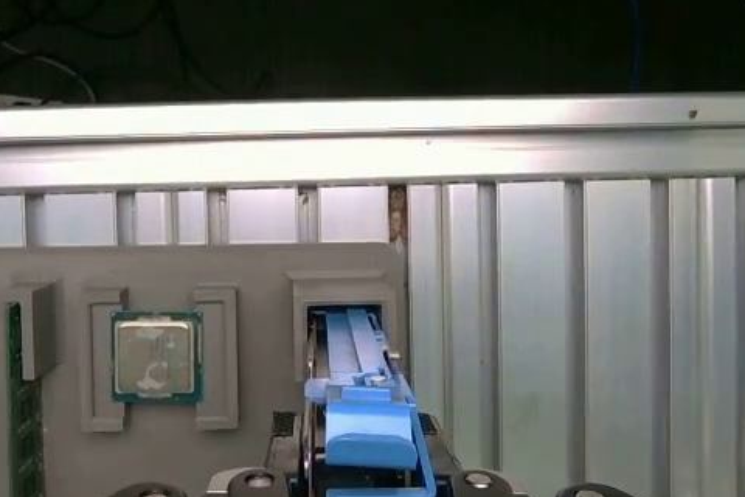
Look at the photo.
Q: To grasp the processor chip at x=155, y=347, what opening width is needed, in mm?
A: ~34 millimeters.
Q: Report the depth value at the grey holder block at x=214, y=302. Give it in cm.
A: ~25.2 centimeters.
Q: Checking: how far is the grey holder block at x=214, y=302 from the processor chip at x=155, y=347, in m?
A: ~0.029 meters.
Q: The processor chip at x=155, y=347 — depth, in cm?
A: ~24.6 centimeters.
